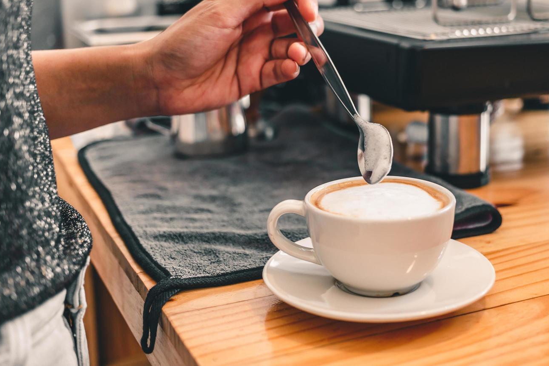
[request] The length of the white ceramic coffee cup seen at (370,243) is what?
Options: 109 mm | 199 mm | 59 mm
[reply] 109 mm
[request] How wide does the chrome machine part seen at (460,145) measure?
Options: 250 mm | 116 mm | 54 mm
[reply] 54 mm
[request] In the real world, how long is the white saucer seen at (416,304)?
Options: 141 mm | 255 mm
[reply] 141 mm
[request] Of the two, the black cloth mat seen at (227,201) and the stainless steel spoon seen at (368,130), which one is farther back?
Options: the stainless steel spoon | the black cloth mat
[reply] the black cloth mat
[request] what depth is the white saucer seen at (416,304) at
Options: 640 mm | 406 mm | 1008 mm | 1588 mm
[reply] 640 mm
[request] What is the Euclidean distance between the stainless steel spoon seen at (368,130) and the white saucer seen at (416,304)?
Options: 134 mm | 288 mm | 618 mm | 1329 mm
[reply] 134 mm
